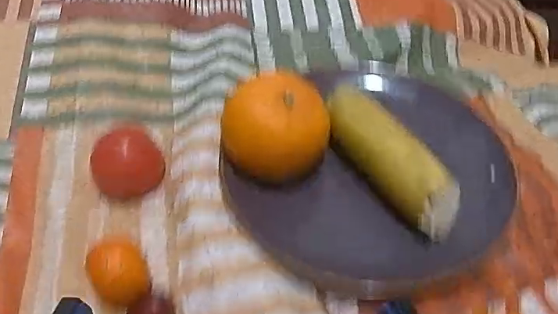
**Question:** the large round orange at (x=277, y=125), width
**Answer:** Just about 6 cm.

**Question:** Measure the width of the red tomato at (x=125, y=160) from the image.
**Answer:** About 5 cm, judging by the image.

